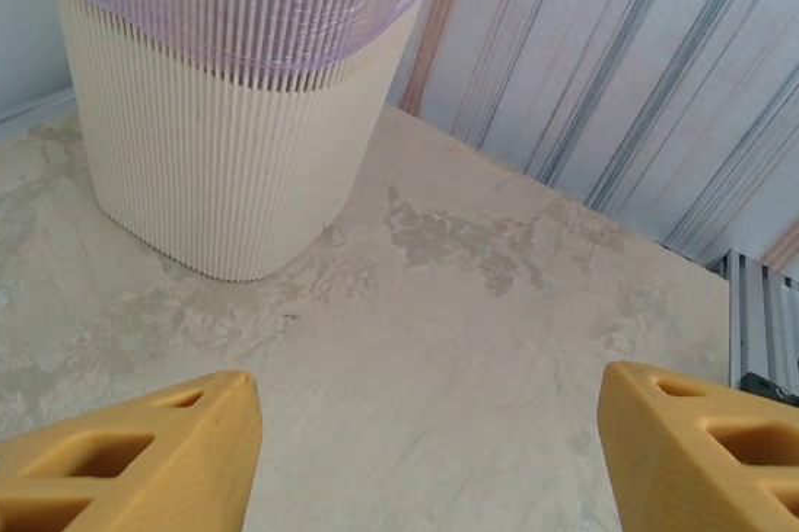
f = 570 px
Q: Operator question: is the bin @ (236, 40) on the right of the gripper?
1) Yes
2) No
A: 2
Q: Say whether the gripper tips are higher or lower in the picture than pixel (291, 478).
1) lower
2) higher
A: 2
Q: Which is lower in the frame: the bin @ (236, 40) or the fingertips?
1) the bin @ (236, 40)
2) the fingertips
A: 2
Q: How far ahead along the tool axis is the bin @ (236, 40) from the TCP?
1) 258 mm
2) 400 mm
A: 1
